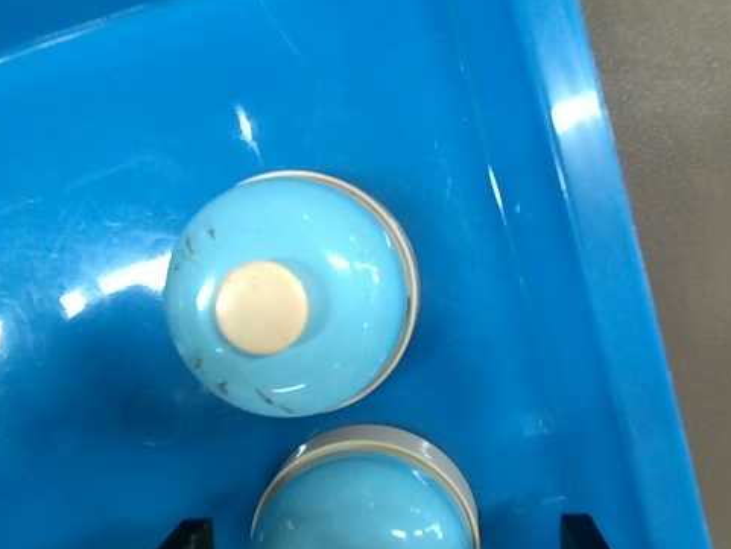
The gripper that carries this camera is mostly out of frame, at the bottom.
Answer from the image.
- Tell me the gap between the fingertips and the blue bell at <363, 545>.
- 3.2cm
